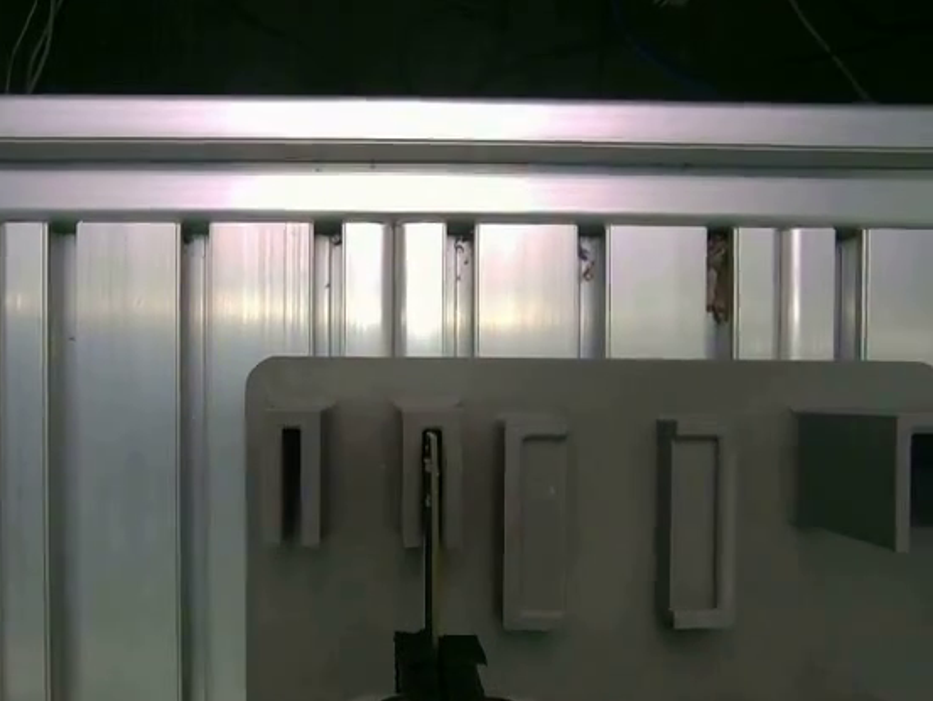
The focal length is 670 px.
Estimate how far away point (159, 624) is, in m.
0.200
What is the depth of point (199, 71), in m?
1.014
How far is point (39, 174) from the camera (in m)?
0.199
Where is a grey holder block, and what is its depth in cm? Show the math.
Position in the image: (694, 451)
Edges: (696, 418), (696, 629)
Span in the image = 629 − 418 = 211 px
Real span ≈ 5.9 cm
Distance from the camera = focal length × real span ÷ span in the image = 670 × 5.9 ÷ 211 = 18.7 cm
